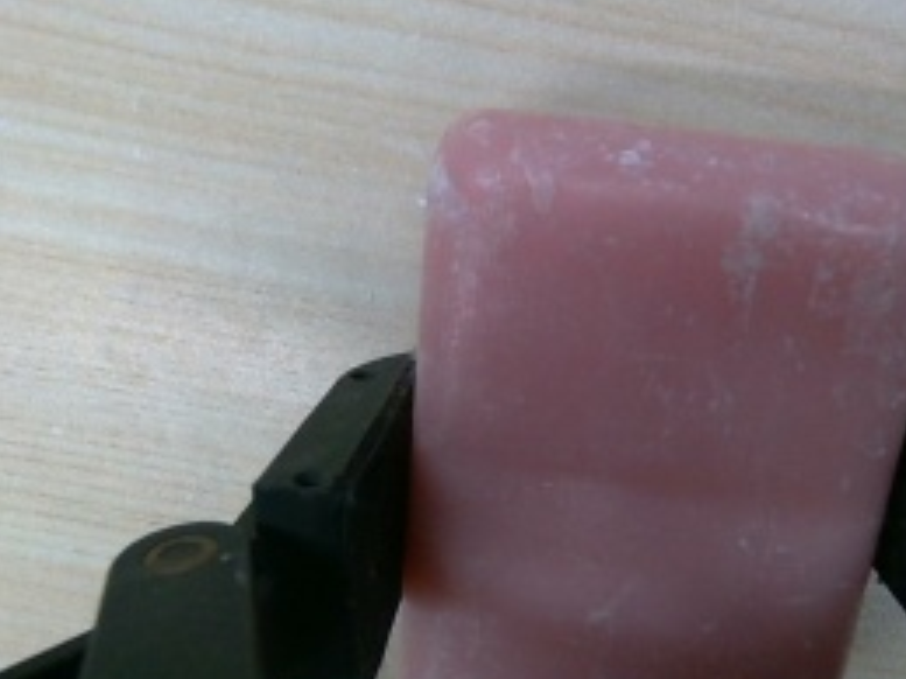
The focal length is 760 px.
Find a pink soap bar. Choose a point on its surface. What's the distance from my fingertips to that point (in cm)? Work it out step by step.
Where the fingertips would meet: pixel (625, 404), depth: about 11.2 cm
Pink soap bar: pixel (683, 281), depth: about 6.5 cm
Forward = object depth - fingertip depth = 6.5 - 11.2 = -4.7 cm
Right of the fingertips: about 0.1 cm
Down from the fingertips: about -1.3 cm
Distance = sqrt(forward^2 + right^2 + down^2) = sqrt((-4.7)^2 + 0.1^2 + (-1.3)^2) = 4.9 cm
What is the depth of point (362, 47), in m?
0.099
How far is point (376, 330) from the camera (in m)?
0.109
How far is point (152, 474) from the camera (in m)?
0.118
